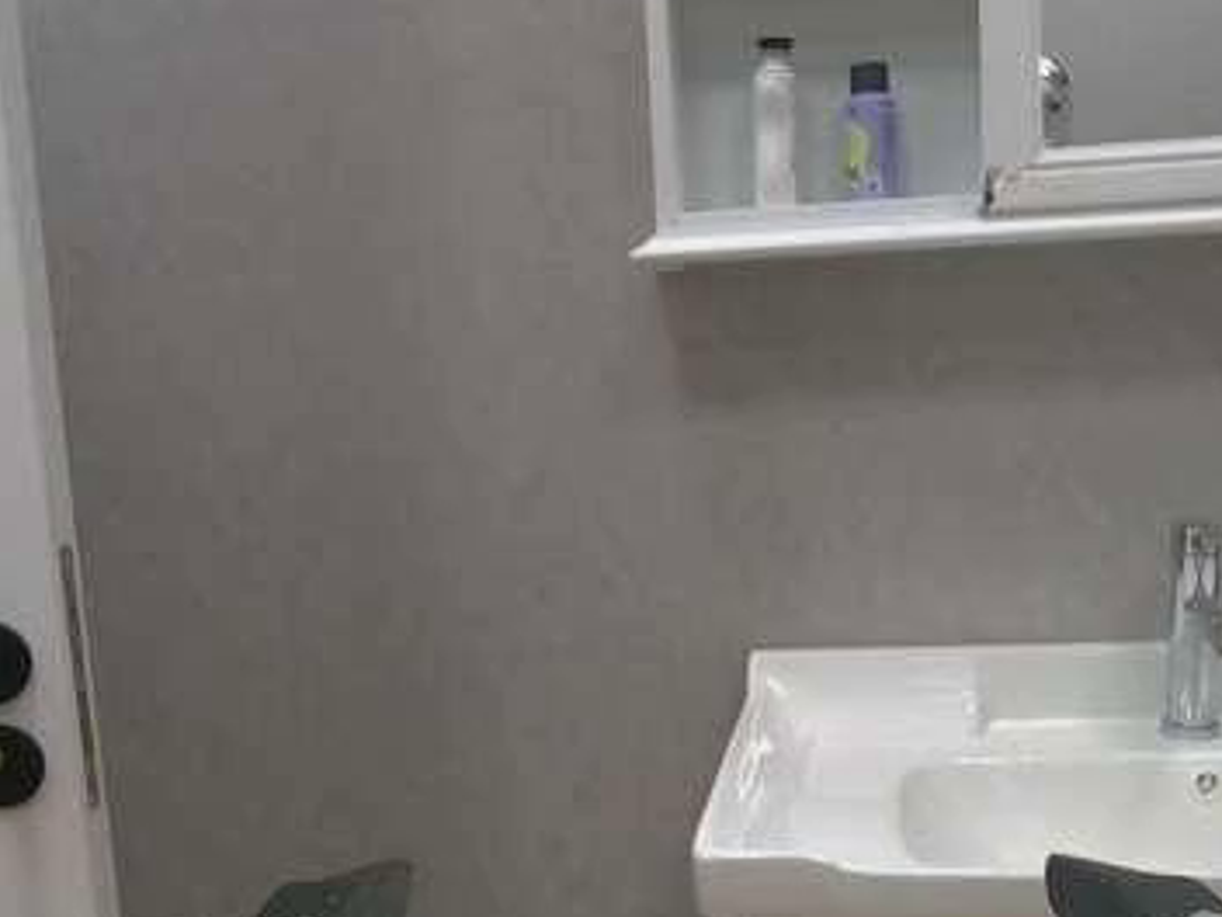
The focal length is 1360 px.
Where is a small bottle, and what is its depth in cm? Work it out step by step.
Location: (869, 116)
Opposite edges: (866, 64), (872, 196)
Span in pixels = sqrt((872 - 866)^2 + (196 - 64)^2) = 132 px
Physical span ≈ 11.3 cm
Depth = focal length * physical span / span in pixels = 1360 * 11.3 / 132 = 116.4 cm
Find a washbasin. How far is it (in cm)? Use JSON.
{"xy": [900, 786], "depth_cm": 109.7}
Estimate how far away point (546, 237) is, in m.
1.263
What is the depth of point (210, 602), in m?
1.374
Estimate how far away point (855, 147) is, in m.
1.155
